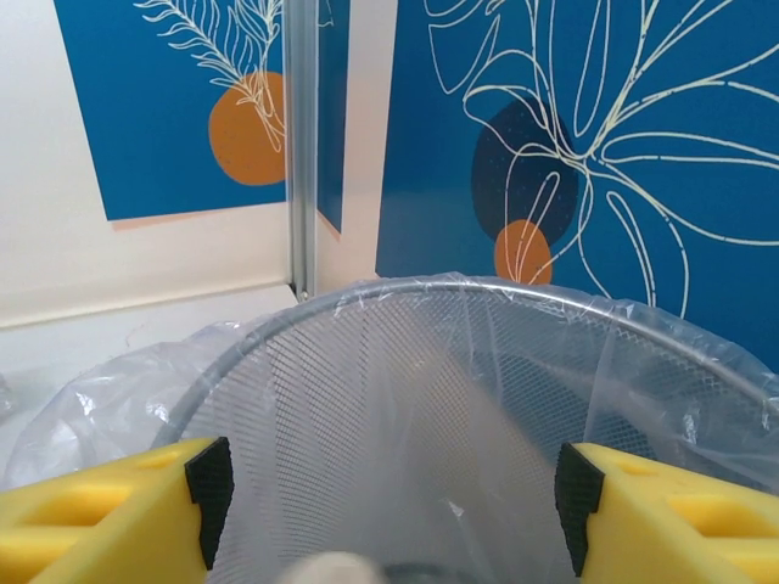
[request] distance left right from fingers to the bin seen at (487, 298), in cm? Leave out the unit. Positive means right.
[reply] 5.4
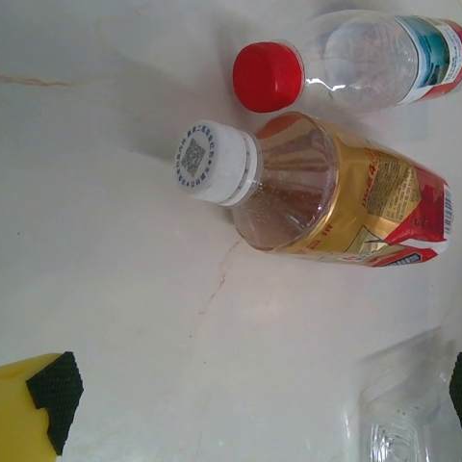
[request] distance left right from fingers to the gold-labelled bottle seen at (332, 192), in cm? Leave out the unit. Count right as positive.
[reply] 2.8
